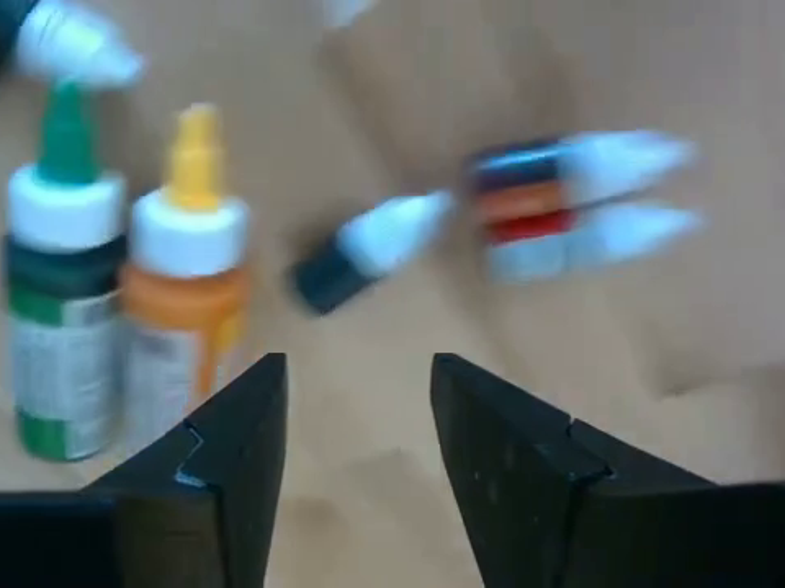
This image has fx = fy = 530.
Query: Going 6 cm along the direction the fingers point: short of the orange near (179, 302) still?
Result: Nope
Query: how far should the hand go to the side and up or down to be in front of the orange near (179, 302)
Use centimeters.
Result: Left: 4.9 cm and up: 0.2 cm
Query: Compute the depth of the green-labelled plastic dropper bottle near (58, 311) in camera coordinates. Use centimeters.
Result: Around 14.7 cm
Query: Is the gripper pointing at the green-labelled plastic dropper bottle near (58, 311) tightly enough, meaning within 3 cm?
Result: Nope
